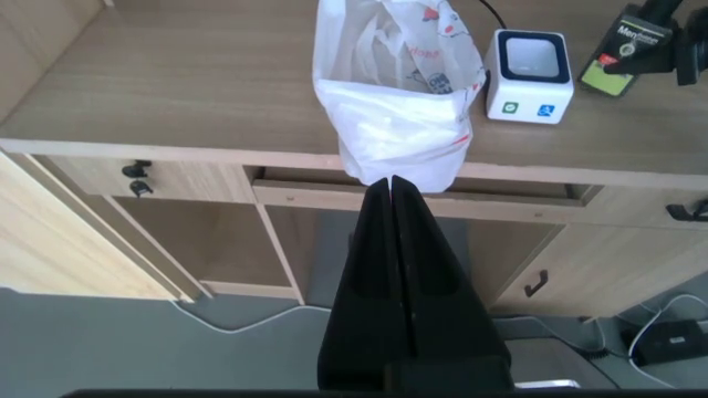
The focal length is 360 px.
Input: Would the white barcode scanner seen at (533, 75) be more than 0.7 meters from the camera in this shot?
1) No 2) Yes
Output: 1
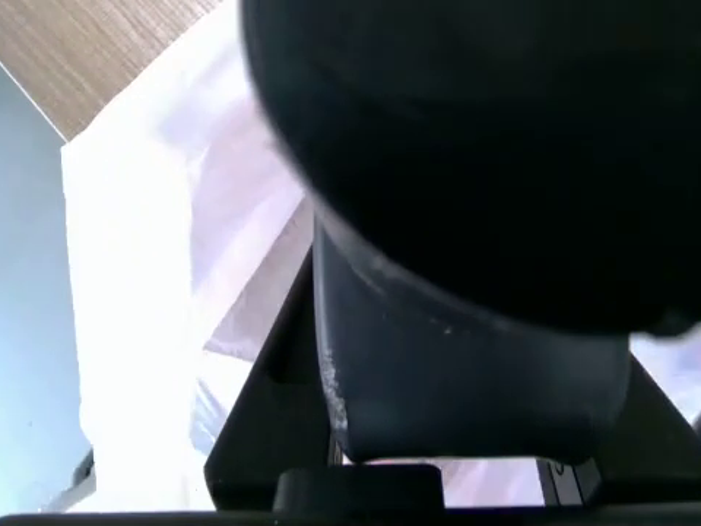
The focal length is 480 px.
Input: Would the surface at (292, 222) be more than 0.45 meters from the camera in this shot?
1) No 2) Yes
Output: 1
